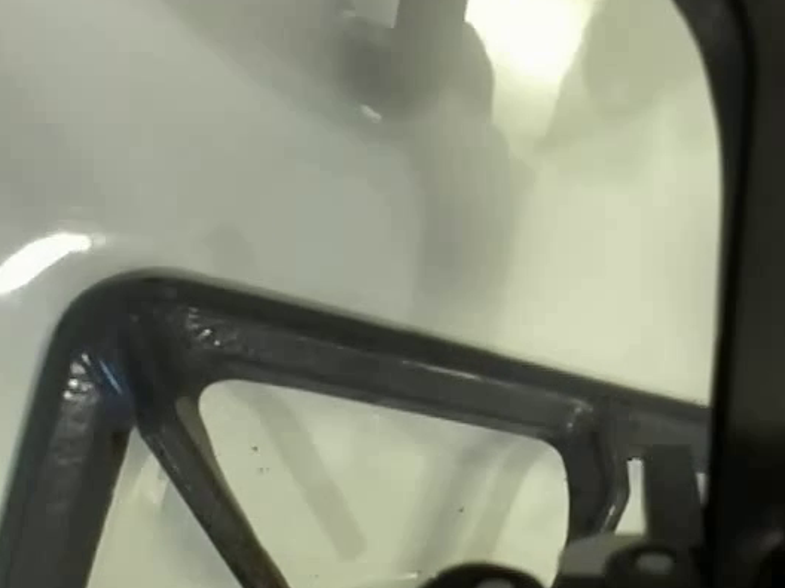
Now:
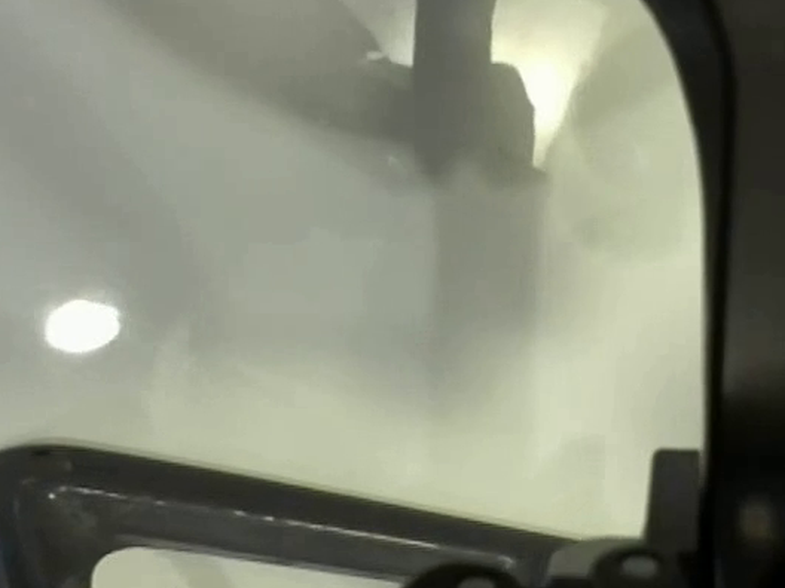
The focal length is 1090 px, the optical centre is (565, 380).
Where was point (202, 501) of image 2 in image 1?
[300, 333]
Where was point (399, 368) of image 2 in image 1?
[481, 211]
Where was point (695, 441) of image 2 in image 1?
hidden
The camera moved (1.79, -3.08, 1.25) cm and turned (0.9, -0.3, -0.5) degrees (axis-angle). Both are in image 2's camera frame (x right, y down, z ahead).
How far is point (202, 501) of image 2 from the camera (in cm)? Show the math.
Same point in image 1: (300, 333)
Lens distortion: small
Without the rotation = (300, 333) rotated by (-0.9, 0.3, 0.5) degrees = (307, 348)
Parallax in y = 348 - 501 = -153 px
Pixels from centre = 348 - 380 = -32 px
Depth = (focal length · move down - pixels from centre · move ahead) / parallax = (1090 · (-3.08) - (-32) · 1.25) / (-153) = (-3357.2 - (-40)) / (-153) = -3317.2 / (-153) = 21.7 cm
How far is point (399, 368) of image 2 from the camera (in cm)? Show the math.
Same point in image 1: (481, 211)
Lens distortion: small
Without the rotation = (481, 211) rotated by (-0.9, 0.3, 0.5) degrees = (488, 228)
Parallax in y = 228 - 368 = -140 px
Pixels from centre = 228 - 380 = -152 px
Depth = (focal length · move down - pixels from centre · move ahead) / parallax = (1090 · (-3.08) - (-152) · 1.25) / (-140) = (-3357.2 - (-190)) / (-140) = -3167.2 / (-140) = 22.6 cm
